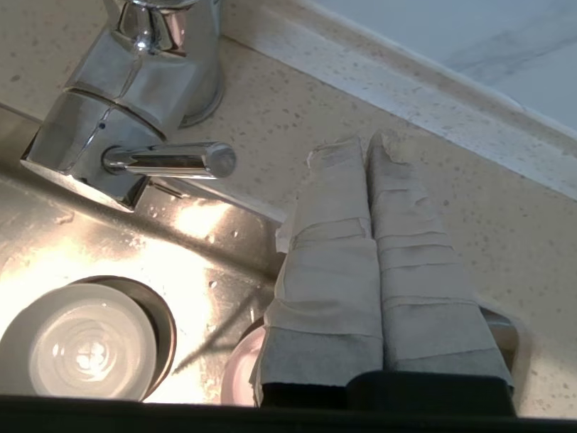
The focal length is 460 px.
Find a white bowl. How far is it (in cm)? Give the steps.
Pixel: (77, 348)
Edges: (3, 337), (155, 343)
Apparent size = sqrt((155 - 3)**2 + (343 - 337)**2) = 152 px
True size ~ 13.3 cm
Distance = focal length * true size / apparent size = 460 * 13.3 / 152 = 40.2 cm
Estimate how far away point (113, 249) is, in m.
0.445
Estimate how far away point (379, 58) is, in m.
0.256
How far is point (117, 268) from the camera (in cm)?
43.9
